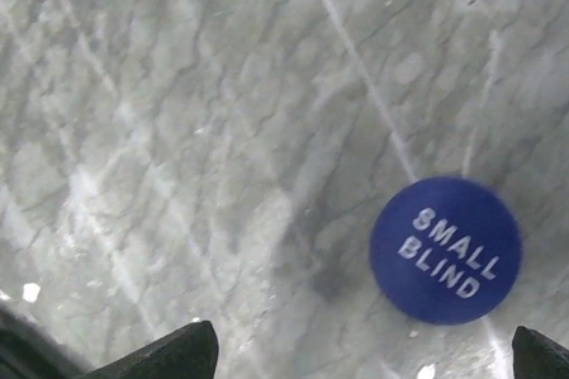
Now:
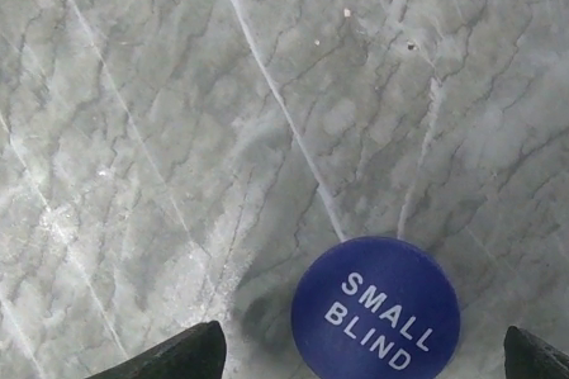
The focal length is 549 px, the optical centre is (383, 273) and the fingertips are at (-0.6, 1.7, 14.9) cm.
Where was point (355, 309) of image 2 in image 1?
[426, 242]
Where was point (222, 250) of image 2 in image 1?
[306, 195]
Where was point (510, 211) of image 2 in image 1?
[565, 146]
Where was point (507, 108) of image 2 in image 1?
[560, 52]
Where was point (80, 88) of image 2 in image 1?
[180, 55]
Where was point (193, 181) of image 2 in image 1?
[279, 134]
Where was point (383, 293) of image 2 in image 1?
[453, 226]
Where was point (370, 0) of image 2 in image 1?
out of view
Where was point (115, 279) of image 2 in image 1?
[211, 227]
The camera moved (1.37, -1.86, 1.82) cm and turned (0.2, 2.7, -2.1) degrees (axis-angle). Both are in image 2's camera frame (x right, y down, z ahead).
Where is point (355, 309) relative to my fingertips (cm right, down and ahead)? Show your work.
Same point in image 1: (426, 242)
Lens distortion: small
Corrected for the turn = (426, 242) rotated by (-0.2, -2.7, 2.1) degrees = (401, 245)
Parallax in y = 245 - 309 = -64 px
Pixels from centre = 245 - 273 = -28 px
Depth = (focal length × move down - pixels from centre × move ahead) / parallax = (549 × (-1.86) - (-28) × 1.82) / (-64) = (-1021.14 - (-50.96)) / (-64) = -970.18 / (-64) = 15.2 cm
Right of the camera = (x - centre x) × depth / focal length = (355 - 383) × 15.2 / 549 = -0.8 cm
Down from the camera = (y - centre y) × depth / focal length = (309 - 273) × 15.2 / 549 = 1.0 cm
Offset = (right, down, depth) - fingertips = (-0.8, 1.0, 15.2) - (-0.6, 1.7, 14.9) = (-0.2, -0.7, 0.3) cm
Between the fingers? maybe
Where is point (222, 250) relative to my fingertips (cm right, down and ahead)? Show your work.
Same point in image 1: (306, 195)
Lens distortion: small
Corrected for the turn = (306, 195) rotated by (-0.2, -2.7, 2.1) degrees = (282, 193)
Parallax in x = 282 - 222 = 60 px
Pixels from centre = 282 - 383 = -101 px
Depth = (focal length × move right - pixels from centre × move ahead) / parallax = (549 × 1.37 - (-101) × 1.82) / 60 = (752.13 - (-183.82)) / 60 = 935.95 / 60 = 15.6 cm
Right of the camera = (x - centre x) × depth / focal length = (222 - 383) × 15.6 / 549 = -4.6 cm
Down from the camera = (y - centre y) × depth / focal length = (250 - 273) × 15.6 / 549 = -0.7 cm
Offset = (right, down, depth) - fingertips = (-4.6, -0.7, 15.6) - (-0.6, 1.7, 14.9) = (-4.0, -2.4, 0.7) cm
Between the fingers? no
